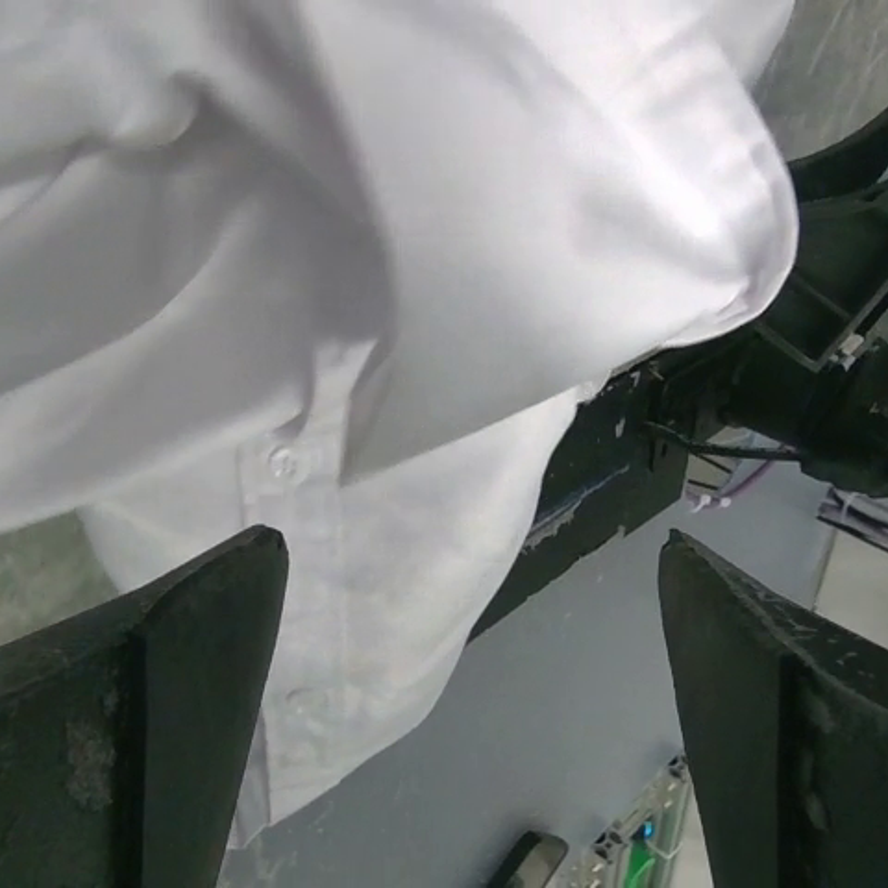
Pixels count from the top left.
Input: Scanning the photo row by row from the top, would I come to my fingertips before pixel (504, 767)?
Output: Yes.
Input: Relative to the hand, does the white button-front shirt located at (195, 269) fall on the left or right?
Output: Left.
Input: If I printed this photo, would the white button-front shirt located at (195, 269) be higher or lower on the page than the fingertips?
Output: Higher.
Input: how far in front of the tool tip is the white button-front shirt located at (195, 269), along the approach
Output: Around 48mm.
